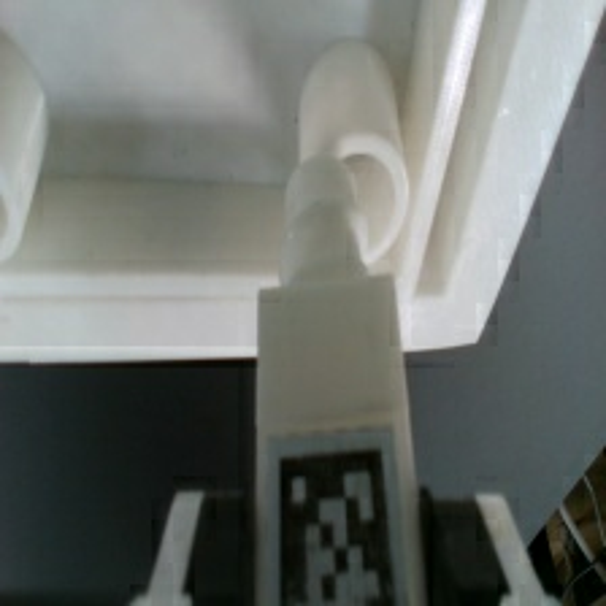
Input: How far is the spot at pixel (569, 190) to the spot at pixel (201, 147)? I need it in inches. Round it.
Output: 6 in
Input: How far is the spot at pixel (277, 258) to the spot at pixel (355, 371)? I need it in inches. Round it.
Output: 3 in
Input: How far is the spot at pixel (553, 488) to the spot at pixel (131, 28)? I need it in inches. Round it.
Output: 12 in
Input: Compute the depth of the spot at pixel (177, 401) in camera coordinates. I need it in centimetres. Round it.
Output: 22 cm
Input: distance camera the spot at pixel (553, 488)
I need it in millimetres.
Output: 308 mm
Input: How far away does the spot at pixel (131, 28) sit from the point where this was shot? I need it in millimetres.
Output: 130 mm
